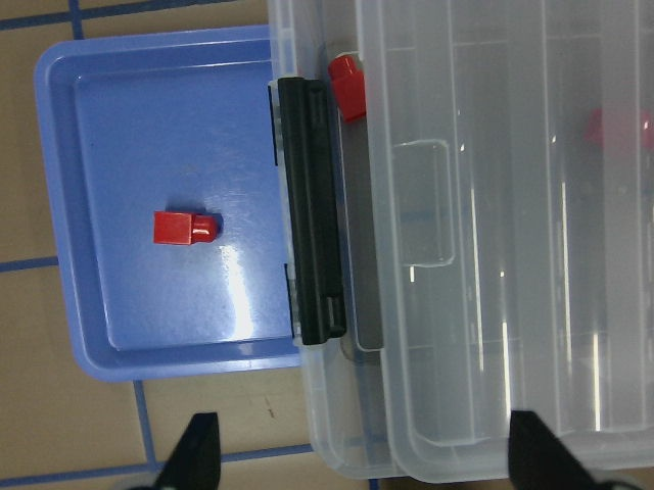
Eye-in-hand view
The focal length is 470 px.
Where does the blue tray at column 155, row 121 sit laterally compared with the fingertips, in millimeters?

Left by 188 mm

How much more forward travel do the fingers need to be level with the blue tray at column 155, row 121, in millimeters?

333 mm

Camera frame question: should the TCP go up or down to point at the blue tray at column 155, row 121?

Up

